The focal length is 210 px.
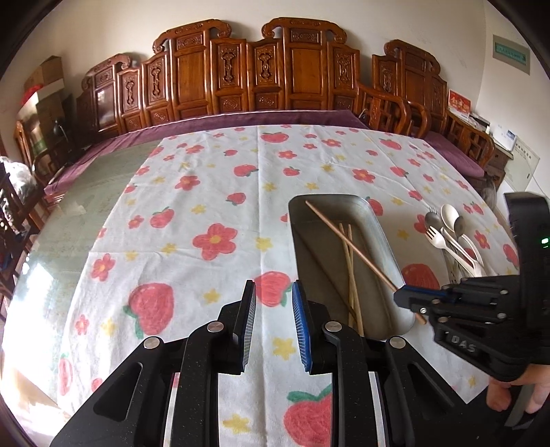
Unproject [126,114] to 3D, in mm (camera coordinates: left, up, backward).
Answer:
(1029, 828, -1021)

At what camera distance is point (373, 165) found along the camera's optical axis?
0.470m

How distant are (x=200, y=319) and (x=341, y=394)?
0.219 metres

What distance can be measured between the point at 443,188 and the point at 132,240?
722 millimetres

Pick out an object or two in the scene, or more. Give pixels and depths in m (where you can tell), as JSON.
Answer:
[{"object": "brown chopstick", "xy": [347, 241]}, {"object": "metal tray", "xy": [309, 224], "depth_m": 0.329}]

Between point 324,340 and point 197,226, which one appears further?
point 197,226

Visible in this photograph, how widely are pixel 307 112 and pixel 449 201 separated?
3.150ft

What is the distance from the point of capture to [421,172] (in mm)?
466

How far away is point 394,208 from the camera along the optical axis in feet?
1.186

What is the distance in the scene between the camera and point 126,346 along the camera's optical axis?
0.193m

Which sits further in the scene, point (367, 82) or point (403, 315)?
point (367, 82)

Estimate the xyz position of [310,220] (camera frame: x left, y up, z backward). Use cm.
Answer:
(-5.6, 2.0, -32.8)

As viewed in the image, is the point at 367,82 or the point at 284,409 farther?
the point at 367,82

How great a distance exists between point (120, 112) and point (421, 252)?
1748 mm

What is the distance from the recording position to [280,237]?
31.5cm

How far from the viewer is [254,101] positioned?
43.22 inches

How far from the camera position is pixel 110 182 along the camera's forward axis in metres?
0.449

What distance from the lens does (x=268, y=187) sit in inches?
15.56
